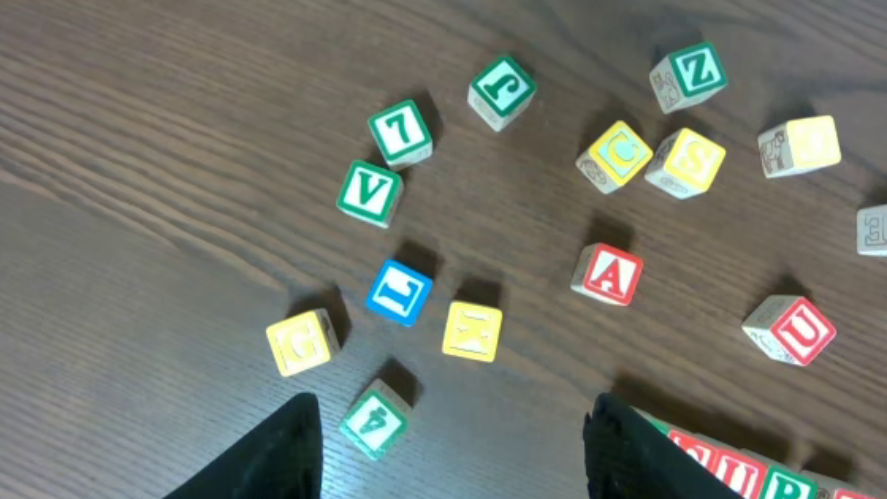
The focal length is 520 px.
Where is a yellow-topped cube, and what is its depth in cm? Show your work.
Position in the image: (616, 156)
Edges: (592, 182), (638, 136)
Span in the image = sqrt((638 - 592)^2 + (182 - 136)^2) = 65 px
Physical span ≈ 3.8 cm
Depth = focal length * physical span / span in the image = 520 * 3.8 / 65 = 30.4 cm
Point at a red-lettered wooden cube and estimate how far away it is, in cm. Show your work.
Position in the image: (607, 273)
Edges: (579, 263), (635, 284)
Span in the image = sqrt((635 - 579)^2 + (284 - 263)^2) = 60 px
Physical span ≈ 3.4 cm
Depth = focal length * physical span / span in the image = 520 * 3.4 / 60 = 29.5 cm
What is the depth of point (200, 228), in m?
0.327
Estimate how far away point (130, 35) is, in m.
0.337
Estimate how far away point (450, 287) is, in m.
0.328
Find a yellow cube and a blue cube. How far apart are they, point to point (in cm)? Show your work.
Yellow cube: pixel (472, 320), depth ≈ 29.6 cm
Blue cube: pixel (403, 287), depth ≈ 29.7 cm
Offset in the image plane ≈ 4.4 cm
Depth offset = 29.7 - 29.6 = 0.1 cm
Distance = sqrt(offset in the image plane^2 + depth offset^2) = sqrt(4.4^2 + 0.1^2) = 4.4 cm
